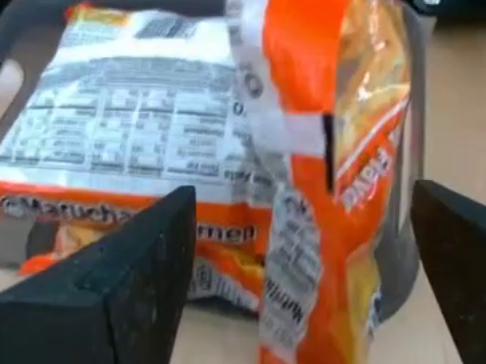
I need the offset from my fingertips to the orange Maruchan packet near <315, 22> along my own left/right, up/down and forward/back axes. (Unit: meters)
right: 0.001 m / up: 0.047 m / back: 0.002 m
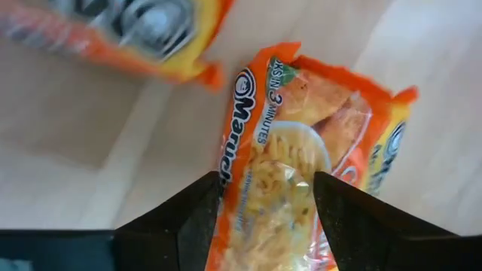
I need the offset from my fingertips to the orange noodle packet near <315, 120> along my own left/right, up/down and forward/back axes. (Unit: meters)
right: 0.023 m / up: 0.025 m / forward: 0.012 m
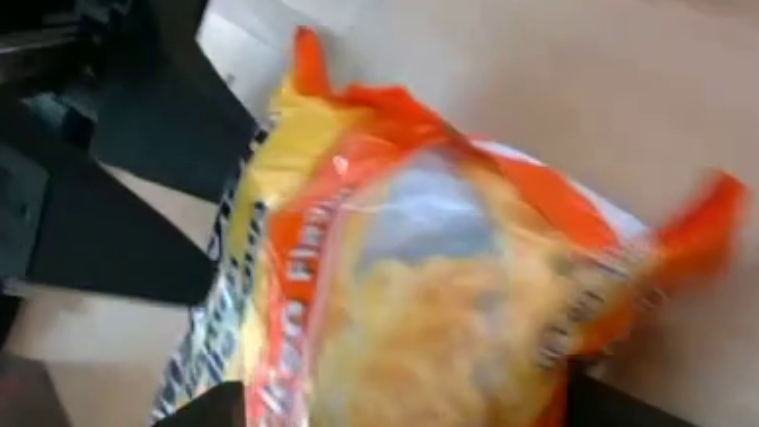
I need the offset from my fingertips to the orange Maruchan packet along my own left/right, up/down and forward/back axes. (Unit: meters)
right: 0.003 m / up: 0.024 m / forward: 0.002 m
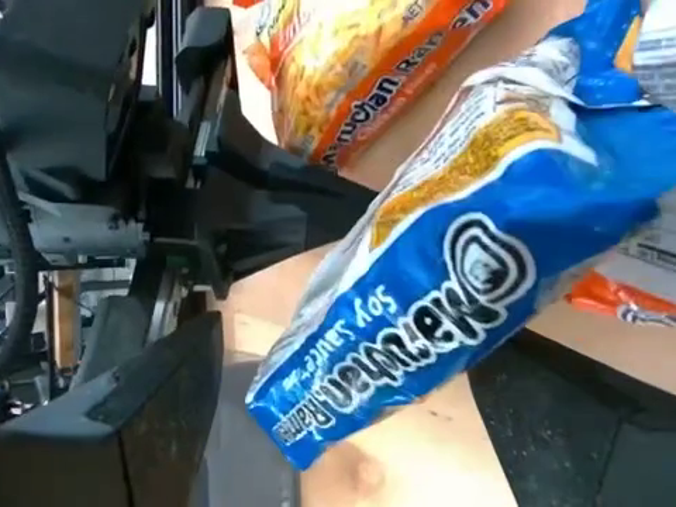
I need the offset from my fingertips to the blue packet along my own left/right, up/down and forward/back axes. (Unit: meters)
right: 0.022 m / up: 0.045 m / back: 0.035 m
